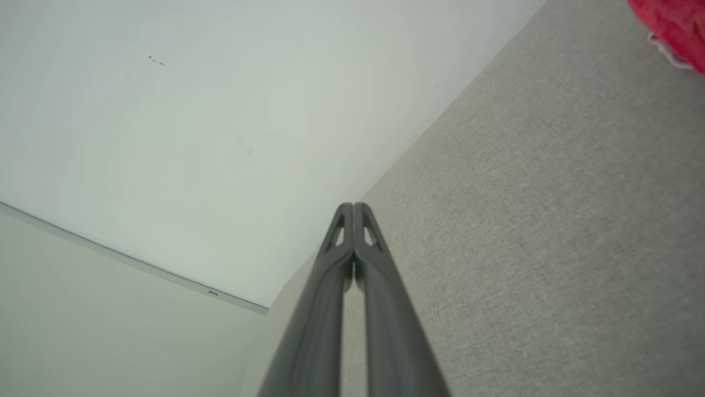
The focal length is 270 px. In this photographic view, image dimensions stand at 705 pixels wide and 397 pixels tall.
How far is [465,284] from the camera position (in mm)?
213

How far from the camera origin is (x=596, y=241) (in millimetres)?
151

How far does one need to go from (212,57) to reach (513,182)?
1.973 ft

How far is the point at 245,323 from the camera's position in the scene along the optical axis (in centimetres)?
102.8

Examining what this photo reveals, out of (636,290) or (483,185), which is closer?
(636,290)

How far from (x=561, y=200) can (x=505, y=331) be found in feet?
0.314

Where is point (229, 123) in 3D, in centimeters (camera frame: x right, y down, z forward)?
(-28.8, -16.9, 63.5)

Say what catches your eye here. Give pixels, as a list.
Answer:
- garment (674, 25)

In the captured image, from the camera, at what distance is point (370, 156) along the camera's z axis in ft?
2.165

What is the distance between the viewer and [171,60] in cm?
53.7

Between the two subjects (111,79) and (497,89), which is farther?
(111,79)

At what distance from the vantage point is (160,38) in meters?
0.510

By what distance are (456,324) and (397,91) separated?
48.2 cm

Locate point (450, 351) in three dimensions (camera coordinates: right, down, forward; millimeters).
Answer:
(75, 118, 198)

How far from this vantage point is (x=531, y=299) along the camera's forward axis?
167 mm

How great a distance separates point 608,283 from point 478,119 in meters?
0.218

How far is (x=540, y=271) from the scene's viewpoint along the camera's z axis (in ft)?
0.558

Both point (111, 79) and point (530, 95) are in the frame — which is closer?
point (530, 95)
